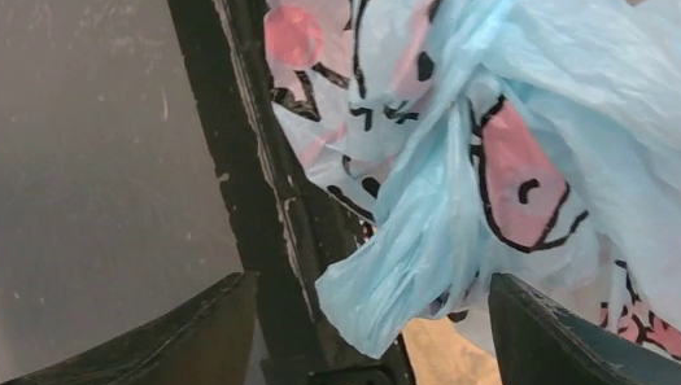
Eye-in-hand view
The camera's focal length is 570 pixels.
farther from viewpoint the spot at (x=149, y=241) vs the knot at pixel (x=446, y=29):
spot at (x=149, y=241)
